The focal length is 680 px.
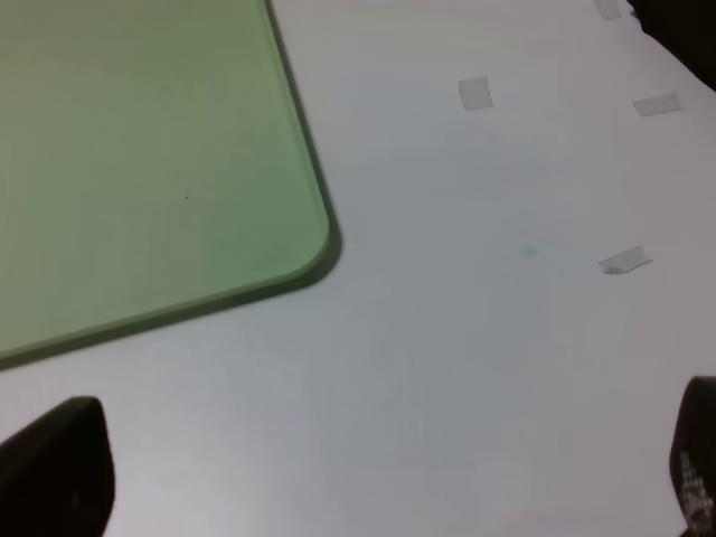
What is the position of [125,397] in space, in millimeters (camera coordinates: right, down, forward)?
(-129, 74, 383)

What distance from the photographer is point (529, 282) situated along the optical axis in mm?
396

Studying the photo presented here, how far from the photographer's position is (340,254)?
0.42m

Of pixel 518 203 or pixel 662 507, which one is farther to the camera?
pixel 518 203

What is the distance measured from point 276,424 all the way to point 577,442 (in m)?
0.16

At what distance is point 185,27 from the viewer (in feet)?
1.71

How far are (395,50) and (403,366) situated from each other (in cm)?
24.7

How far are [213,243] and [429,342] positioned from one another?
14.8 centimetres

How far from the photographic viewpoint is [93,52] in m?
0.52

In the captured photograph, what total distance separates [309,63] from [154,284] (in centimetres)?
20.3

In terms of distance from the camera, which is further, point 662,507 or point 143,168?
point 143,168

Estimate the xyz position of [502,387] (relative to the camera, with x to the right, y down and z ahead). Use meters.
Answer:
(0.078, 0.066, 0.366)

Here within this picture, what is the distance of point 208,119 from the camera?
47.5 cm

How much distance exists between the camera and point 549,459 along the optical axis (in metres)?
0.34

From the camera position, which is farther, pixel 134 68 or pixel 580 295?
pixel 134 68

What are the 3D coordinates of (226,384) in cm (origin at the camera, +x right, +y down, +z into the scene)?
(-7.3, 6.7, 38.1)

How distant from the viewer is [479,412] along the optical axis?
360 millimetres

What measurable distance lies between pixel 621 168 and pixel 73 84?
15.22 inches

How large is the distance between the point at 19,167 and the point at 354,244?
0.784 ft

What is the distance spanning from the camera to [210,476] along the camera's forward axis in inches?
13.99

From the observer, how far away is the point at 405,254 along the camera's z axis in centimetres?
41.3
